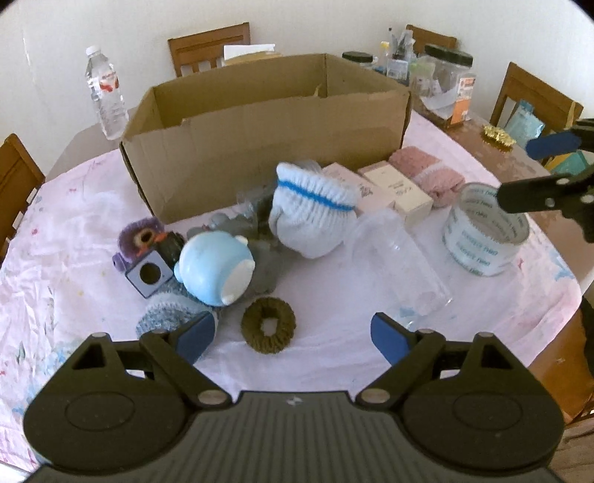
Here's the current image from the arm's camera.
Q: Tell me the distance between the camera and the brown cardboard box at pixel (x=203, y=138). Reply in plain English.
A: The brown cardboard box at pixel (x=203, y=138) sits about 8.5 inches away.
Q: How wide is the dark brown hair scrunchie from the gripper's point of view? Reply in plain English.
A: About 1.5 inches across.
Q: distance from camera to the dark brown hair scrunchie? Reply in plain English.
A: It's 7.8 inches away.
